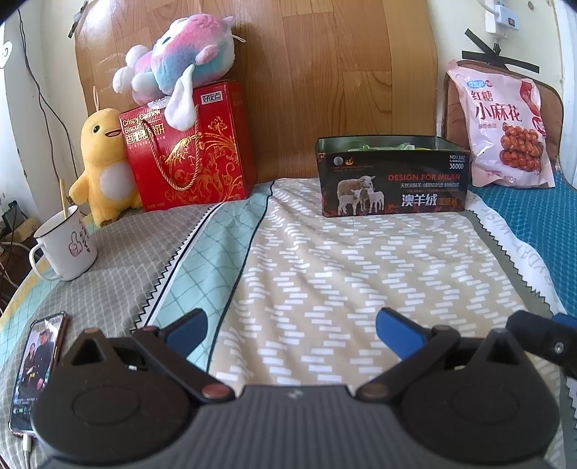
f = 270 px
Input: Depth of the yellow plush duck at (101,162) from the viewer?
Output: The depth is 36.8 cm.
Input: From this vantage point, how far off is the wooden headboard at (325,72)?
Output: Close to 39.2 cm.
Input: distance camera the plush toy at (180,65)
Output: The depth is 27.9 cm.
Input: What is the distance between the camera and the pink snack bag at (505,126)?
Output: 31.4 cm, roughly.
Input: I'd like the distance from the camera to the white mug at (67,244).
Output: Its depth is about 27.2 cm.
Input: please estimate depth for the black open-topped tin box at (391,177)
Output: 30.1 cm from the camera.
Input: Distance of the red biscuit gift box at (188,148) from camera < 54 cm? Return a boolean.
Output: true
